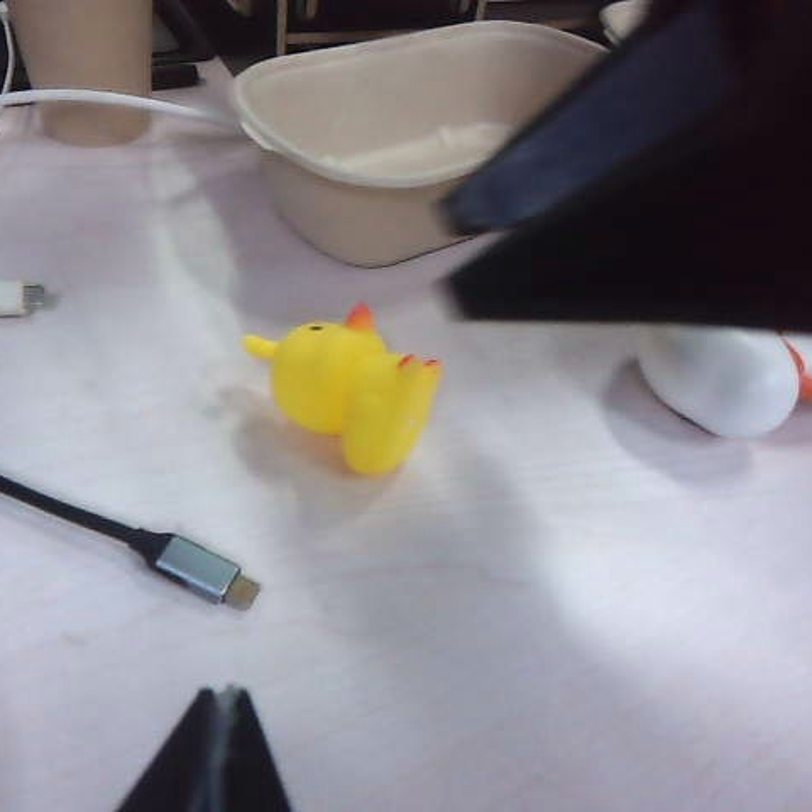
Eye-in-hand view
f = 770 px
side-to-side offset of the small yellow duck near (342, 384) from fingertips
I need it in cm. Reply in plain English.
The lateral move that lines the hand up with the small yellow duck near (342, 384) is 2.0 centimeters right.

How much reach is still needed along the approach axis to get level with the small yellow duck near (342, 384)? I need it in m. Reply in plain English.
The forward distance from the fingertips along the approach axis to the small yellow duck near (342, 384) is 0.129 meters.

